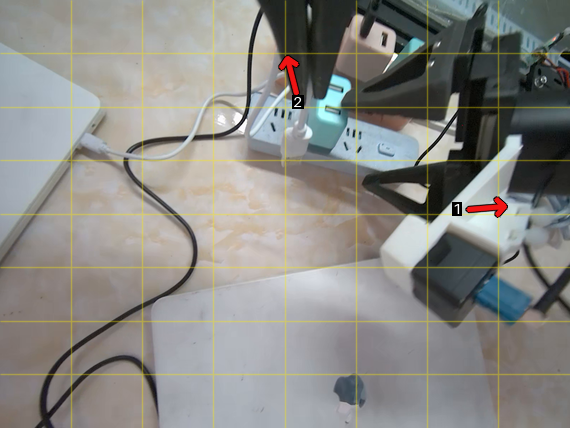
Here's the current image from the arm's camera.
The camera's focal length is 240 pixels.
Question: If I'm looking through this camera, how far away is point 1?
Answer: 4.6in.

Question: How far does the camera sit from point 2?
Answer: 2.9in.

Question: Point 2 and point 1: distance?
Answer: 5.1in.

